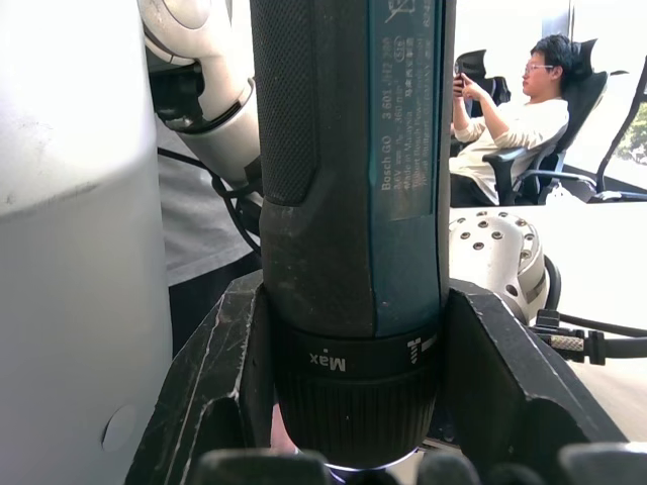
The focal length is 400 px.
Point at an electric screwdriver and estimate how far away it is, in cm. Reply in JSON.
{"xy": [354, 73], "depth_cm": 6.0}
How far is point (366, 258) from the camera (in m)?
0.067
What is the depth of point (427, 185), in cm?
6.7
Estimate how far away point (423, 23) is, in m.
0.060
